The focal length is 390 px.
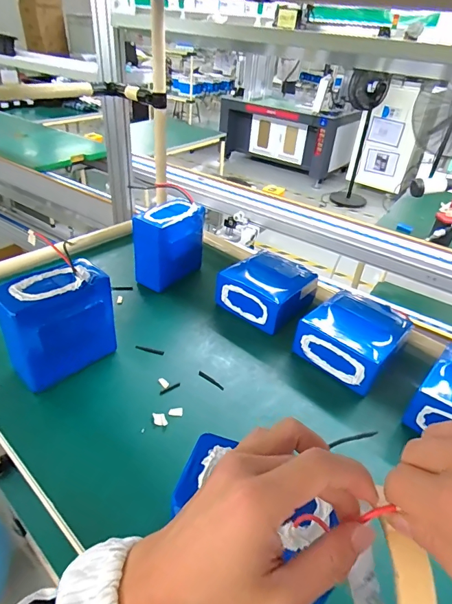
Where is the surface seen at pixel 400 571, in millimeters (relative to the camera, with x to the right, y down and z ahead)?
(95, 146, 210)

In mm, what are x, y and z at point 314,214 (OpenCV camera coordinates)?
(351, -345, 1537)

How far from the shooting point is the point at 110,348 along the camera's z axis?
0.643 metres

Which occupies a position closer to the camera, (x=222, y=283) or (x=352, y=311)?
(x=352, y=311)

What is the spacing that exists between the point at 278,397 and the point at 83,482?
0.293 m

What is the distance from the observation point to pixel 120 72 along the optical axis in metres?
1.104

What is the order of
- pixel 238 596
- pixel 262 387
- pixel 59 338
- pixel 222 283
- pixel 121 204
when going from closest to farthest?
1. pixel 238 596
2. pixel 59 338
3. pixel 262 387
4. pixel 222 283
5. pixel 121 204

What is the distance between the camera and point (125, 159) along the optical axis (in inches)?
49.71

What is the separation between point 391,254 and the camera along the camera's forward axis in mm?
1474

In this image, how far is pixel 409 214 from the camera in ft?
5.357

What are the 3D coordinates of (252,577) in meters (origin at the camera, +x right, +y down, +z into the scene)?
(0.013, 0.131, 0.185)

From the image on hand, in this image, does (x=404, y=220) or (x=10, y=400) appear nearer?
(x=10, y=400)

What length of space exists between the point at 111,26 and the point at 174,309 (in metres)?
0.790

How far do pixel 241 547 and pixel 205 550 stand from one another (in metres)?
0.021

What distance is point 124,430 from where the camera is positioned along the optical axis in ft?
1.737

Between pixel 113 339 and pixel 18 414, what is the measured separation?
0.172 metres

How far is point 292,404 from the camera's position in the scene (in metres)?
0.586

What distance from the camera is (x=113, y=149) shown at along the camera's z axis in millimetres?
1243

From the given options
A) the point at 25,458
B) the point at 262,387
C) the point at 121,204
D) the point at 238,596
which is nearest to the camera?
the point at 238,596

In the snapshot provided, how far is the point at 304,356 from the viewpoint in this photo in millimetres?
658

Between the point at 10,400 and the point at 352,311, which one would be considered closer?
the point at 10,400

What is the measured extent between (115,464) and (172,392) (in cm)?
13.3

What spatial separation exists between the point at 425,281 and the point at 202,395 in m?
1.100
